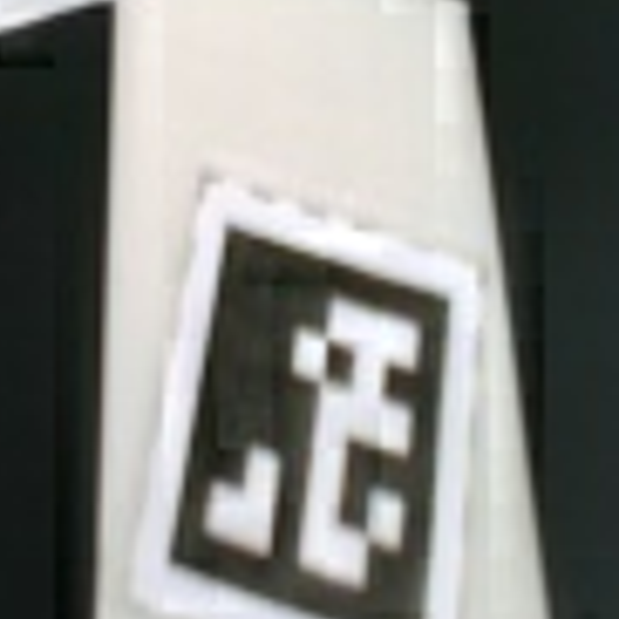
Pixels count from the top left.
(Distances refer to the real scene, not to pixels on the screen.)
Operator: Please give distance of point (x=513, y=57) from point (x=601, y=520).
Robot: 2.5 in
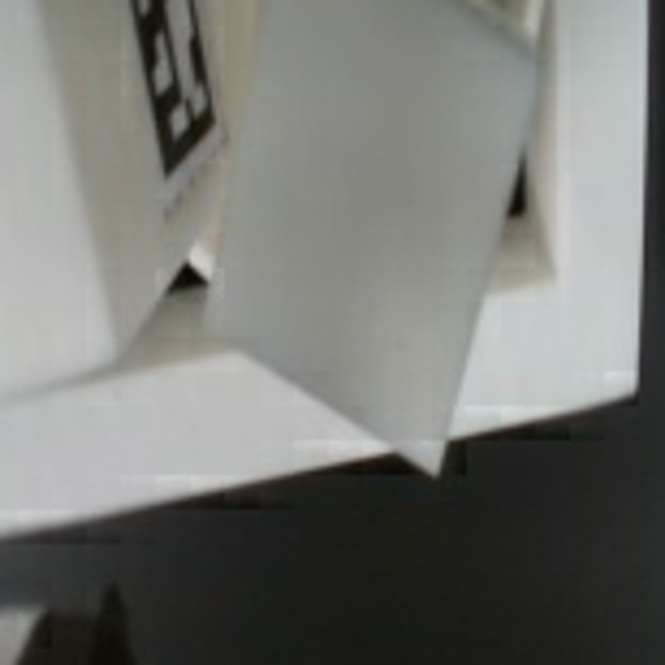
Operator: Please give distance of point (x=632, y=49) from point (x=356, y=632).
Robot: 5.0 in
